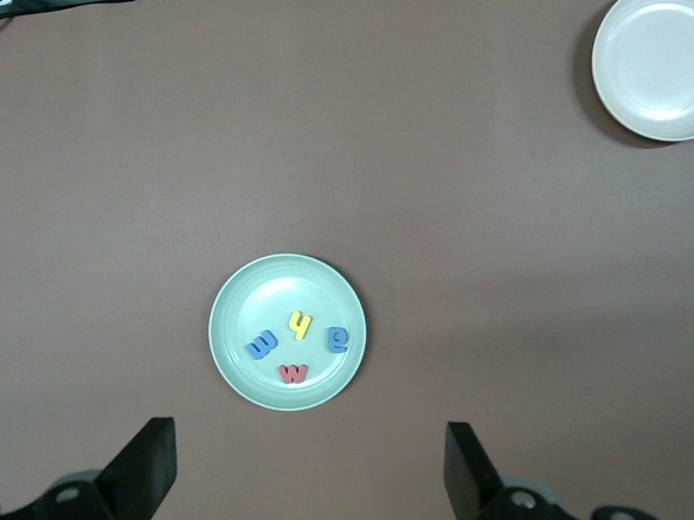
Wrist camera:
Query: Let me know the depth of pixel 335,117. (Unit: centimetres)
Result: 59.6 centimeters
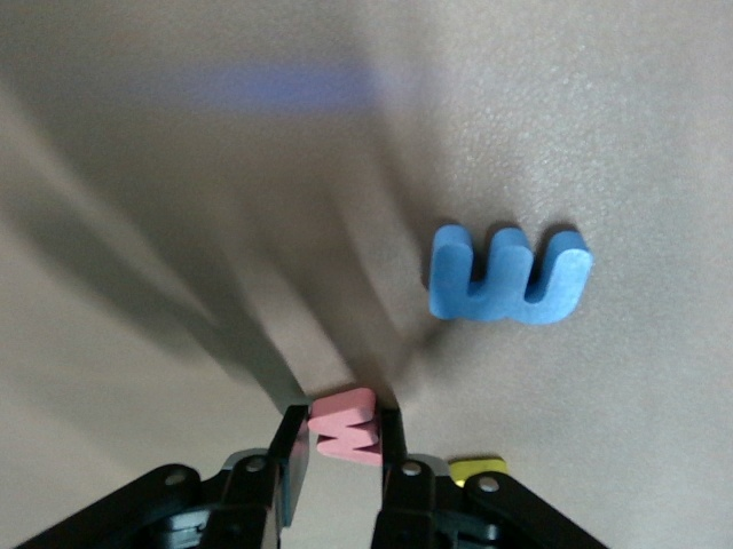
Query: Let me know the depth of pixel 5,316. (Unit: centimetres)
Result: 14.2 centimeters
